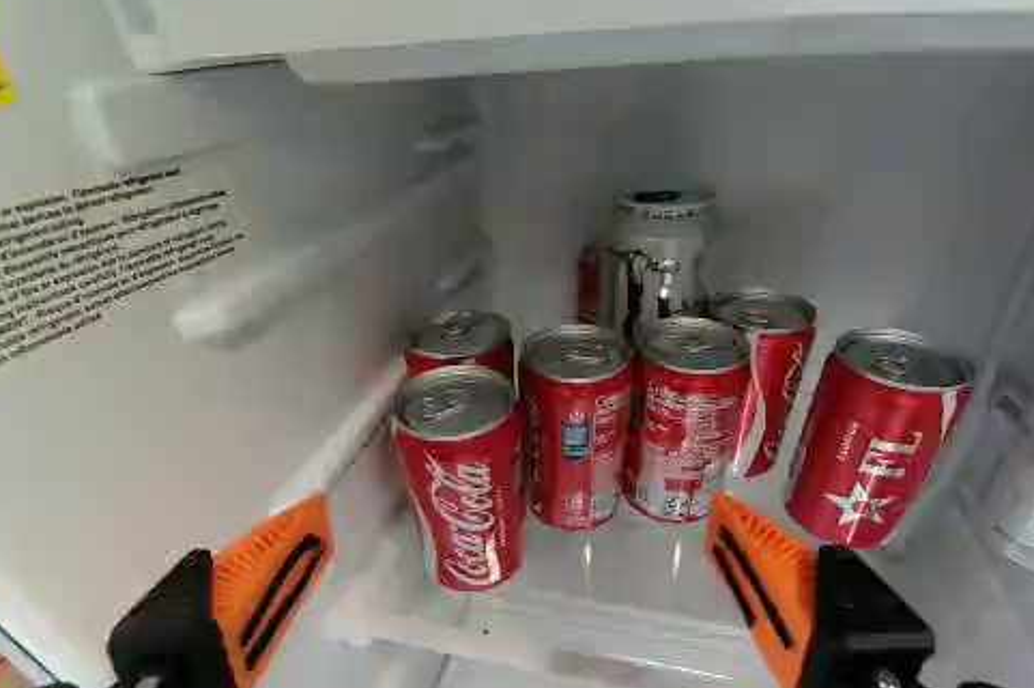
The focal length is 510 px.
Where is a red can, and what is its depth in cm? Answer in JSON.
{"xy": [891, 394], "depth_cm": 22.0}
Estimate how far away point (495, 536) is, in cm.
24.0
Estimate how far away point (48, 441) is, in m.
0.123
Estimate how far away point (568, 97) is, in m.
0.350
